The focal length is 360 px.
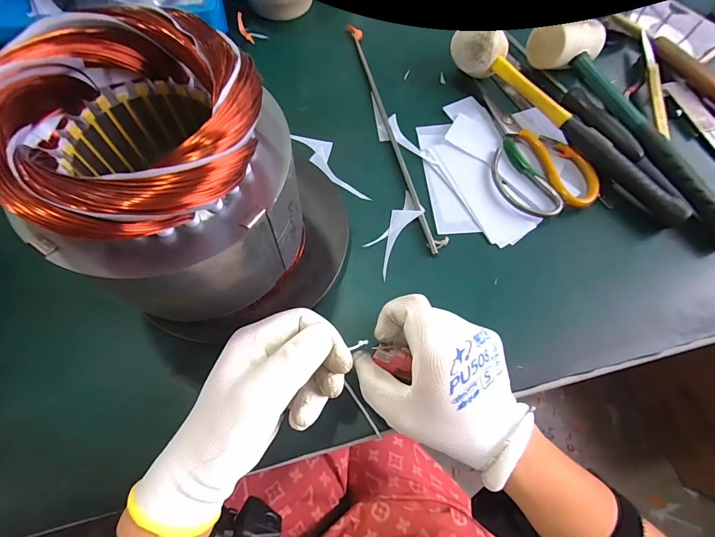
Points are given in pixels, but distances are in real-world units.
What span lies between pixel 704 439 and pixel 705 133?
0.827 meters

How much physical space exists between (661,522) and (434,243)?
3.763ft

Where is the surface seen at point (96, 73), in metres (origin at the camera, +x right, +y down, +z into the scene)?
(-0.149, -0.111, 0.208)

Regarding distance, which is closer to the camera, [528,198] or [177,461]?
[177,461]

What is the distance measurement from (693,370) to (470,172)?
0.843 metres

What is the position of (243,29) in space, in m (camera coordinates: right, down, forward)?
(-0.139, -0.292, 0.445)

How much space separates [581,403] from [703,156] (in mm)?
825

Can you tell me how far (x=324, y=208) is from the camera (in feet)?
1.123

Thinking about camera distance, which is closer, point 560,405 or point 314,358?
point 314,358

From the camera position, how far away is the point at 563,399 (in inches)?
39.92

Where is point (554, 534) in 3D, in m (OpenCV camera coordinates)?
(0.129, 0.174, 0.239)

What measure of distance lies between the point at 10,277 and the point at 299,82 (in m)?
0.340

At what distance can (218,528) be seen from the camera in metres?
0.248

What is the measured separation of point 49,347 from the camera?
30.0 cm

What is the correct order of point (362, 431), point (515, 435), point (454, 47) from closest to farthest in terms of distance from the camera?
point (515, 435) → point (362, 431) → point (454, 47)

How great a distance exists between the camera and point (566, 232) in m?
0.351

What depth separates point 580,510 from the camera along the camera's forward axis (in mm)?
230

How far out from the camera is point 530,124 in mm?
393

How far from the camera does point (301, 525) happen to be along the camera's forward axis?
37.6cm

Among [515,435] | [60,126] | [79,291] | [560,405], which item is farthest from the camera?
[560,405]

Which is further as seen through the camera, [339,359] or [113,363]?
[113,363]

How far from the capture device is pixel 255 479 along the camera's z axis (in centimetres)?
38.4

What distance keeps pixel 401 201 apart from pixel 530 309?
0.503ft
